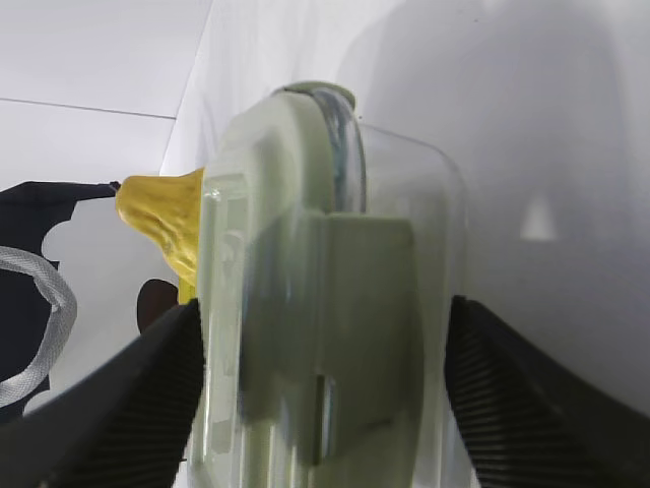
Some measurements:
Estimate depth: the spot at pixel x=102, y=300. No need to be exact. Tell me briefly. Estimated at 41 centimetres.
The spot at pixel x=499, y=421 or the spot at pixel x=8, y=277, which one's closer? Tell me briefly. Closer: the spot at pixel x=499, y=421
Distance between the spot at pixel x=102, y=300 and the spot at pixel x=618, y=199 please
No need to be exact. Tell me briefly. About 40 centimetres, straight-line.
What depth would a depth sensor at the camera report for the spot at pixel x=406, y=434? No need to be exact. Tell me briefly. It's roughly 12 centimetres from the lens.
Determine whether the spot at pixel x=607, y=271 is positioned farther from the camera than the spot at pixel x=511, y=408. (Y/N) Y
